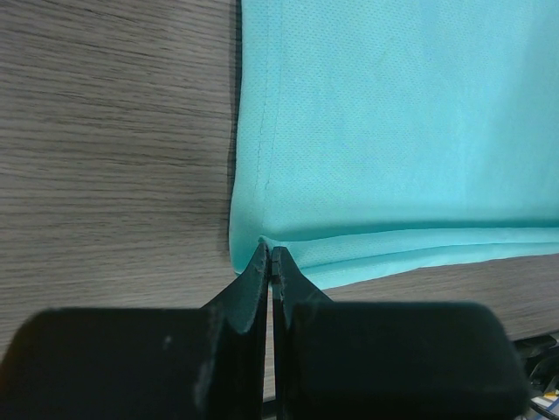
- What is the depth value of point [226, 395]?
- approximately 4.2 cm
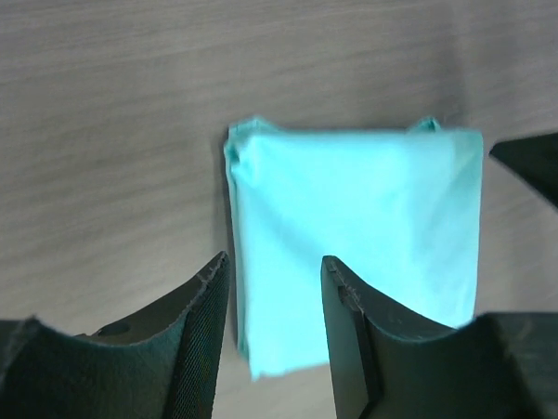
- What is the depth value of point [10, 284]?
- approximately 22.6 cm
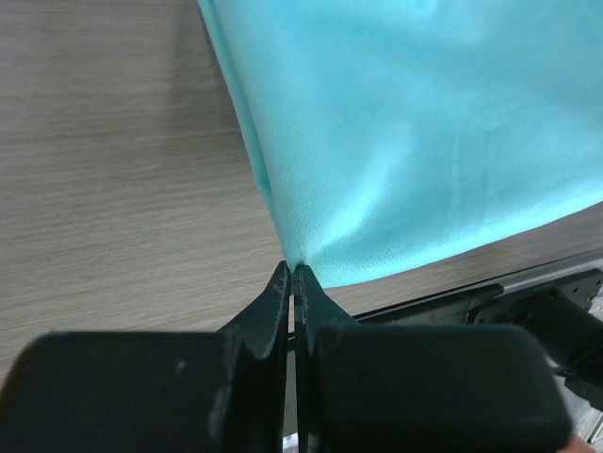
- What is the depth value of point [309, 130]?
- approximately 16.6 cm
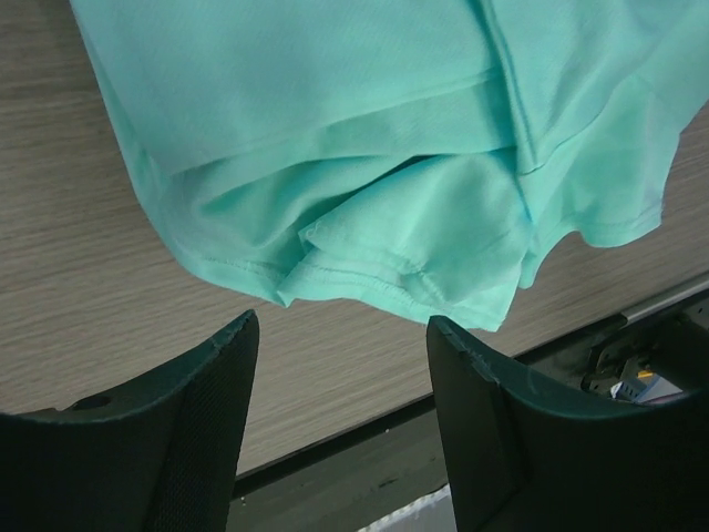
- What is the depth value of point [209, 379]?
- approximately 9.5 cm
